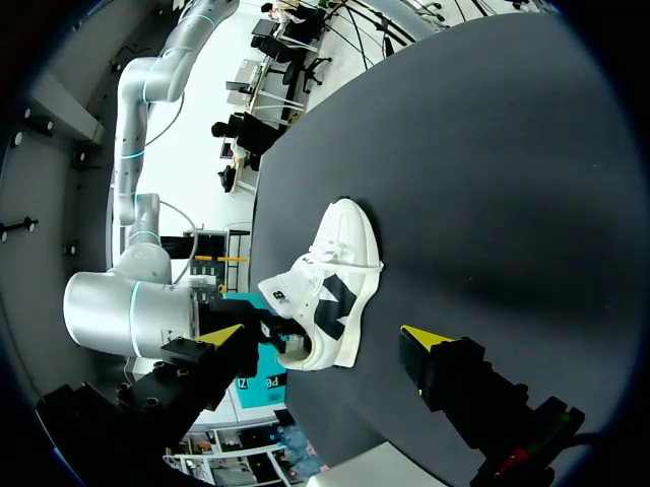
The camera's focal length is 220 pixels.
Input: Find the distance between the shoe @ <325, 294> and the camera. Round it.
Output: Around 0.3 m.
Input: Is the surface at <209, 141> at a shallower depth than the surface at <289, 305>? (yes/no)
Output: No.
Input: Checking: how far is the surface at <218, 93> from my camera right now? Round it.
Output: Around 2.5 m.
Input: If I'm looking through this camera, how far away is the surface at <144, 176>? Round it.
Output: Around 2.3 m.
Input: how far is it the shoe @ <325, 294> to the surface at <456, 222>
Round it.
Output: Around 0.2 m.
